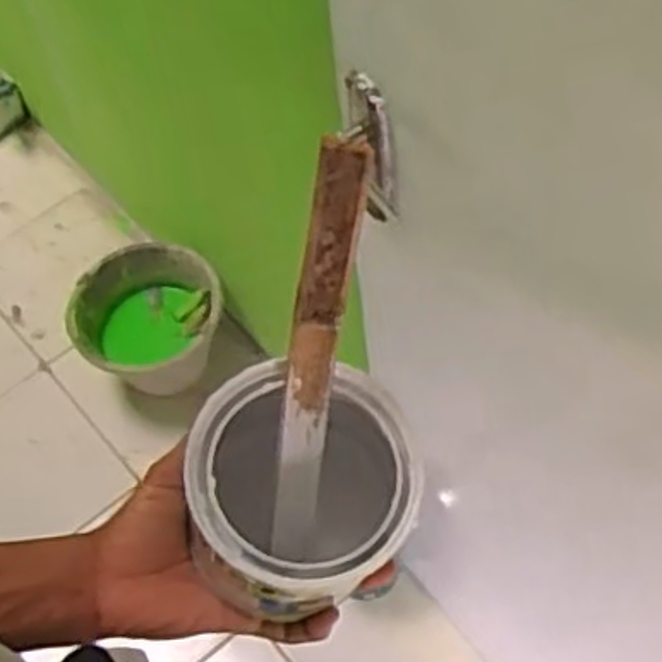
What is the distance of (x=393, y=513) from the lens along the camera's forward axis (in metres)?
0.450

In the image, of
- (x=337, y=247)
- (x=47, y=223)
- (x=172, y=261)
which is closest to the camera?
(x=337, y=247)

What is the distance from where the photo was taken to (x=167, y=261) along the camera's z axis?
180.2cm

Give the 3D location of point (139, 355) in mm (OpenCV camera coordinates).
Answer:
(-342, 45, 1822)

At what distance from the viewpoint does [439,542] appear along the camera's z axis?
149.4 centimetres

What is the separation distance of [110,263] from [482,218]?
113.9cm

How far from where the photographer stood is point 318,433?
1.562 feet

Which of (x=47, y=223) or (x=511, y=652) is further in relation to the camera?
(x=47, y=223)

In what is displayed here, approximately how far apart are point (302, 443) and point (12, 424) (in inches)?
58.76

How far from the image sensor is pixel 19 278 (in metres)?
2.022

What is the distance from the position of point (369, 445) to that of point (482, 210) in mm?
301

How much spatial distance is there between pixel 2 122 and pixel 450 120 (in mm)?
1694

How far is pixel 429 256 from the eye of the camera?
2.752 ft

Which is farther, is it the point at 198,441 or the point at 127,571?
the point at 127,571

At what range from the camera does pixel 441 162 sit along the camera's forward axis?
2.597 feet

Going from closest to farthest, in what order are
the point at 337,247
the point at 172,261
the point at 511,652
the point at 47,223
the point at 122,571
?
the point at 337,247, the point at 122,571, the point at 511,652, the point at 172,261, the point at 47,223

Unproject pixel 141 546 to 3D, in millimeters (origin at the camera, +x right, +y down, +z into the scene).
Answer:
(-100, 114, 535)

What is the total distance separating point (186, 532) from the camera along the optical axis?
544mm

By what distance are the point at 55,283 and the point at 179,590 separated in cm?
155.3

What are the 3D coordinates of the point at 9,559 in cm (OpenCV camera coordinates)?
(-17.0, 12.1, 53.3)

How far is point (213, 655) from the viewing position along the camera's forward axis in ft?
4.888

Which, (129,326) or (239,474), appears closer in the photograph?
(239,474)

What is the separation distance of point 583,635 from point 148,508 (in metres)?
0.870
